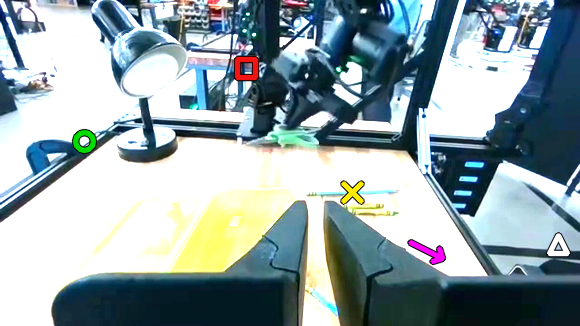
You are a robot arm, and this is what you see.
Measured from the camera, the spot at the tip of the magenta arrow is 17.0 inches away.
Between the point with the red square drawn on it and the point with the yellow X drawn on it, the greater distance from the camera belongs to the point with the red square drawn on it.
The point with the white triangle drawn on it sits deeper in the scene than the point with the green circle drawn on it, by 46.8 inches.
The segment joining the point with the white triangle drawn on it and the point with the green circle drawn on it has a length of 99.2 inches.
